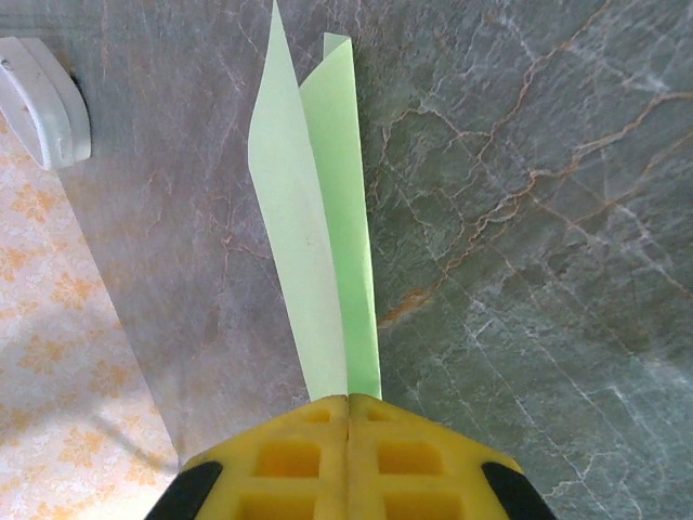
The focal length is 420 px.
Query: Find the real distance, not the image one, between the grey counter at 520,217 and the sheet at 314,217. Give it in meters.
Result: distance from the grey counter at 520,217 to the sheet at 314,217 is roughly 0.077 meters
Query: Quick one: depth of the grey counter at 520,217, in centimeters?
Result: Looking through the camera, the grey counter at 520,217 is about 9.7 centimeters away.
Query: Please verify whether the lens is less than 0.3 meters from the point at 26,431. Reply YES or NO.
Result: NO.
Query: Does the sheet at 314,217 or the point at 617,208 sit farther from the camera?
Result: From the camera's viewpoint, the farther of the sheet at 314,217 and the point at 617,208 is the sheet at 314,217.
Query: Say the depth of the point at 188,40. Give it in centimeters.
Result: In camera coordinates, the point at 188,40 has a depth of 18.5 centimeters.
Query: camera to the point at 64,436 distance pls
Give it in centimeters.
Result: Relative to the camera, the point at 64,436 sits at a depth of 55.8 centimeters.
